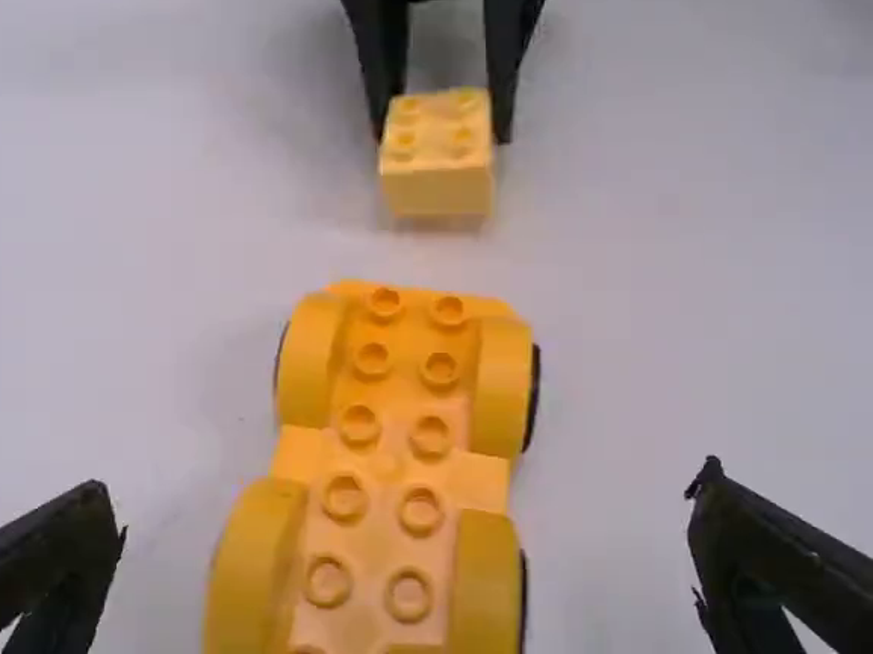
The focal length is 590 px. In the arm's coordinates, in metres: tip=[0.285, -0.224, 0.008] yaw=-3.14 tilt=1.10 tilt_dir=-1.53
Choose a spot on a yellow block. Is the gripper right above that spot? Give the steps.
Yellow block: pixel (438, 138)
Going straight down, the gripper lands at: (415, 550)
Gap right in the image ≈ 0.009 m
Gap up in the image ≈ 0.109 m
Image right, in the arm's axes = (cos(yaw), sin(yaw)) = (cos(-3.14), sin(-3.14)) = (-1.000, -0.002)
Image up, in the arm's axes = (-sin(yaw), cos(yaw)) = (0.002, -1.000)
Move = gap right × image right + gap up × image up = 0.009 × (-1.000, -0.002) + 0.109 × (0.002, -1.000) = (-0.009, -0.109) m
New position = tip + move = (0.285, -0.224) + (-0.009, -0.109) = (0.276, -0.333) m
Length of the move = √((-0.009)² + (-0.109)²) = 0.109 m
Lined up (within 0.02 m)? 0.109 ≥ 0.02, so no
